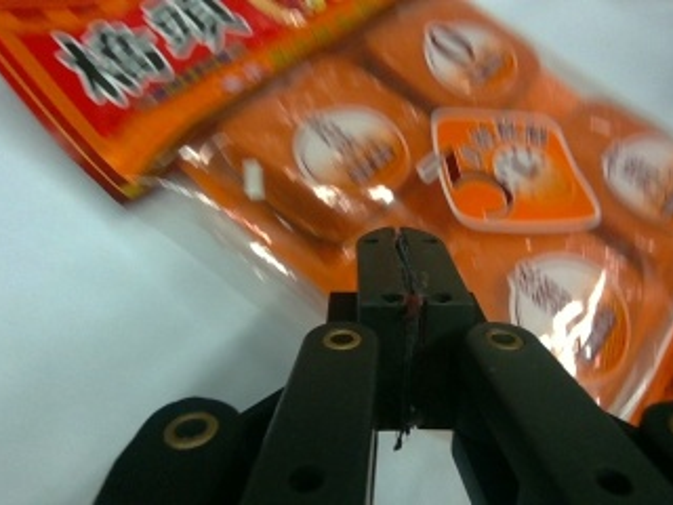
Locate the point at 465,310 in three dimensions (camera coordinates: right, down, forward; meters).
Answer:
(0.022, 0.010, 0.076)

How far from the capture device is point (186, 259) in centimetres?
14.6

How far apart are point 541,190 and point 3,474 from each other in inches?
6.55

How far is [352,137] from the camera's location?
5.71 inches

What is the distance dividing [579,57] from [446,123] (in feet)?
0.371

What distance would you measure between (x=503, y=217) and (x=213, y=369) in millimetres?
96

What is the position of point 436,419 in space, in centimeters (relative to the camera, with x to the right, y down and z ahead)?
(1.7, 2.8, 7.7)

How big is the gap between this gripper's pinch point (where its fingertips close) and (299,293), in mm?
41

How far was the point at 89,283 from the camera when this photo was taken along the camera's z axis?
0.458 ft

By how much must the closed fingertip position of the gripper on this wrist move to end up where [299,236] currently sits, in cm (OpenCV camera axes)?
(-2.5, -1.2, 2.7)

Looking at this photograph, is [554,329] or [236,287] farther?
[236,287]

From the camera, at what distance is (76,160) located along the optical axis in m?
0.148

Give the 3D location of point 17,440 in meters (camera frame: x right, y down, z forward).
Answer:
(-0.081, 0.048, 0.119)

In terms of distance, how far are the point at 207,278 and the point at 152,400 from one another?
1.51 inches

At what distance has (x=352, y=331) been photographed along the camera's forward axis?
0.074 meters

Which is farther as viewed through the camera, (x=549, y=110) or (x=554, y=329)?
(x=549, y=110)

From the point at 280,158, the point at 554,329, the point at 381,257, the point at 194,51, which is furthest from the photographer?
the point at 194,51

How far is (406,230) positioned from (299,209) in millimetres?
42

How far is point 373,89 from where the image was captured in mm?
157

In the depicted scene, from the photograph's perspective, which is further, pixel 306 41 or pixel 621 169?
pixel 306 41

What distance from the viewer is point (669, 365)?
0.135 meters

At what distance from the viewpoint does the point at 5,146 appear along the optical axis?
15.8cm

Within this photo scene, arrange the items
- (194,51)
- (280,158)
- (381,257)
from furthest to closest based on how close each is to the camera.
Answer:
(194,51)
(280,158)
(381,257)

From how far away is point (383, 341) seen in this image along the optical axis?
3.04 inches

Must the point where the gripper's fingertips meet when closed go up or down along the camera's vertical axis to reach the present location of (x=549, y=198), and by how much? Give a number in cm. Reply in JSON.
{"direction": "up", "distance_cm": 2.4}

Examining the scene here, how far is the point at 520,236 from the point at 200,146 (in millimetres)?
103

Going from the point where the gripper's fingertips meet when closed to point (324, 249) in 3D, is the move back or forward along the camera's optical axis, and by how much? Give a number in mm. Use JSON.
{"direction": "forward", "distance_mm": 26}
